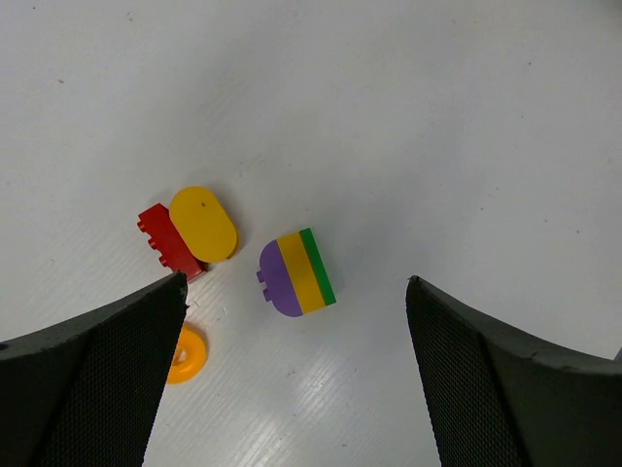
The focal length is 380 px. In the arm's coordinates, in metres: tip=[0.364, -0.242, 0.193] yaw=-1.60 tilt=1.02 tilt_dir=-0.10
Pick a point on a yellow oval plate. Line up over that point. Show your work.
Yellow oval plate: pixel (203, 223)
Spot straight below the gripper: (279, 284)
Offset right in the picture: about -0.060 m
Offset up in the picture: about 0.046 m
Picture right, in the arm's axes = (cos(yaw), sin(yaw)) = (cos(-1.60), sin(-1.60)) = (-0.029, -1.000)
Picture up, in the arm's axes = (-sin(yaw), cos(yaw)) = (1.000, -0.029)
Move = offset right * picture right + offset up * picture up = -0.060 * (-0.029, -1.000) + 0.046 * (1.000, -0.029) = (0.048, 0.059) m
Goal = tip + move = (0.364, -0.242) + (0.048, 0.059) = (0.412, -0.183) m
Distance to move = sqrt(0.048^2 + 0.059^2) = 0.076 m
Already lined up (within 0.02 m)? 0.076 >= 0.02, so no
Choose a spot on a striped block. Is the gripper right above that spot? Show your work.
Striped block: pixel (296, 273)
Spot straight below the gripper: (279, 284)
Offset right in the picture: about 0.013 m
Offset up in the picture: about 0.008 m
Picture right, in the arm's axes = (cos(yaw), sin(yaw)) = (cos(-1.60), sin(-1.60)) = (-0.029, -1.000)
Picture up, in the arm's axes = (-sin(yaw), cos(yaw)) = (1.000, -0.029)
Move = offset right * picture right + offset up * picture up = 0.013 * (-0.029, -1.000) + 0.008 * (1.000, -0.029) = (0.008, -0.013) m
Goal = tip + move = (0.364, -0.242) + (0.008, -0.013) = (0.372, -0.255) m
Distance to move = sqrt(0.008^2 + (-0.013)^2) = 0.015 m
Lined up (within 0.02 m)? 0.015 < 0.02, so yes
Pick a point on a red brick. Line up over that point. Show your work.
Red brick: pixel (165, 243)
Spot straight below the gripper: (279, 284)
Offset right in the picture: about -0.089 m
Offset up in the picture: about 0.029 m
Picture right, in the arm's axes = (cos(yaw), sin(yaw)) = (cos(-1.60), sin(-1.60)) = (-0.029, -1.000)
Picture up, in the arm's axes = (-sin(yaw), cos(yaw)) = (1.000, -0.029)
Move = offset right * picture right + offset up * picture up = -0.089 * (-0.029, -1.000) + 0.029 * (1.000, -0.029) = (0.032, 0.088) m
Goal = tip + move = (0.364, -0.242) + (0.032, 0.088) = (0.396, -0.154) m
Distance to move = sqrt(0.032^2 + 0.088^2) = 0.094 m
Already lined up (within 0.02 m)? 0.094 >= 0.02, so no
